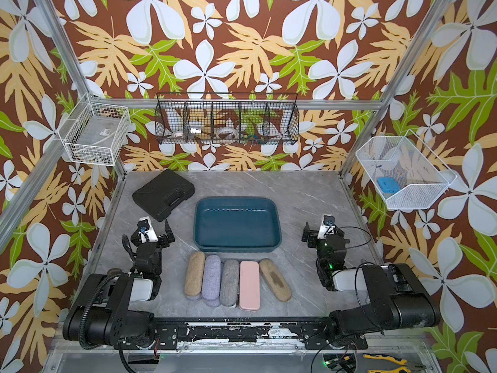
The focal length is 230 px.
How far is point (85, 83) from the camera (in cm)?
89.1
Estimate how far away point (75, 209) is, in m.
0.88
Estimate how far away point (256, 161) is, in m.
1.22
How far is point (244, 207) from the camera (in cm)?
108.0
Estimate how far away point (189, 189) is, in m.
1.09
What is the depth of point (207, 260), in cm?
85.9
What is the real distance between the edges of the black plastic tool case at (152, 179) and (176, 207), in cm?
18.6
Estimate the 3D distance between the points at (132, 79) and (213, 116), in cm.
33.9
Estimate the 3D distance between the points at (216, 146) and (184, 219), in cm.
39.6
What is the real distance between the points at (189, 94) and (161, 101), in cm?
11.7
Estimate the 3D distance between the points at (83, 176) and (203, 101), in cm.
57.0
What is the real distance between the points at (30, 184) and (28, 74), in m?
0.32
